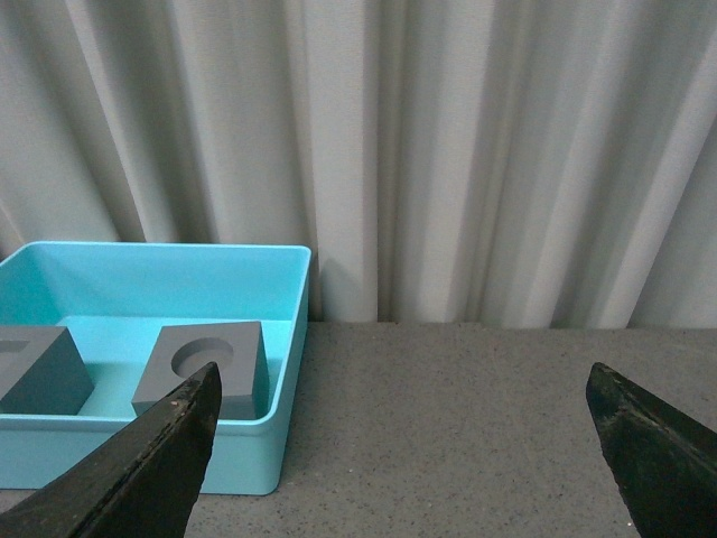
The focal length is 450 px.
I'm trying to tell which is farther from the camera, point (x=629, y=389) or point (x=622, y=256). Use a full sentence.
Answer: Of point (x=629, y=389) and point (x=622, y=256), the one sitting further away is point (x=622, y=256).
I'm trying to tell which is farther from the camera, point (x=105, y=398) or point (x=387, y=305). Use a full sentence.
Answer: Of point (x=105, y=398) and point (x=387, y=305), the one sitting further away is point (x=387, y=305).
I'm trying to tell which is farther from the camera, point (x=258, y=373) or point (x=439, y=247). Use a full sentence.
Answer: Of point (x=258, y=373) and point (x=439, y=247), the one sitting further away is point (x=439, y=247).
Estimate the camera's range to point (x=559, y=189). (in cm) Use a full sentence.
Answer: As far as I can tell, point (x=559, y=189) is 46.3 cm from the camera.
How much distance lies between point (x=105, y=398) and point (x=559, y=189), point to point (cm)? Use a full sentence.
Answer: The 3D distance between point (x=105, y=398) and point (x=559, y=189) comes to 51.0 cm.
